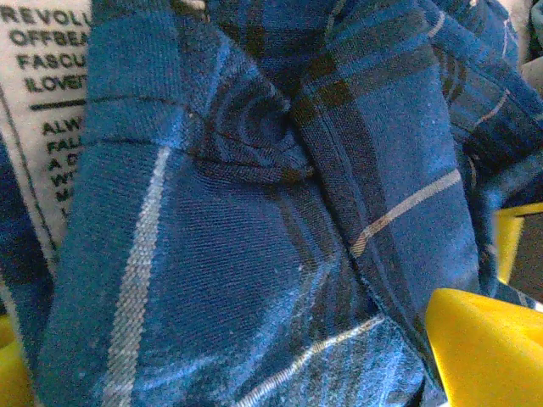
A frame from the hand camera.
Operator: Where along the depth axis is the spot at pixel (x=522, y=247), counting from the camera (cm)? Round it. Leave out the unit.
Robot: 16
Operator: Where along the depth axis is the spot at pixel (x=489, y=243), counting from the camera (cm)? Round it. Leave out the unit.
Robot: 17
Operator: Where along the depth axis is the spot at pixel (x=483, y=313), counting from the camera (cm)? Round it. Leave out the unit.
Robot: 7
Operator: Where along the depth axis is the spot at pixel (x=493, y=259), counting from the camera (cm)? Round it. Leave out the unit.
Robot: 17
